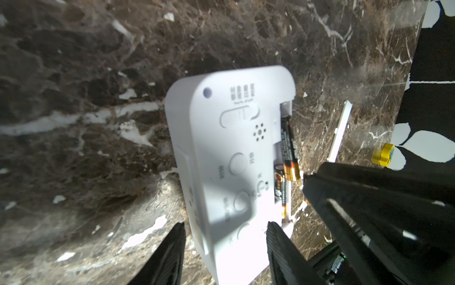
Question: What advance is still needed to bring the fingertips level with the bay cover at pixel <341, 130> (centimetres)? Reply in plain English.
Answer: For the fingertips to be even with the bay cover at pixel <341, 130>, the arm must advance 17.2 cm.

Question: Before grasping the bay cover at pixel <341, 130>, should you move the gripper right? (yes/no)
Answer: yes

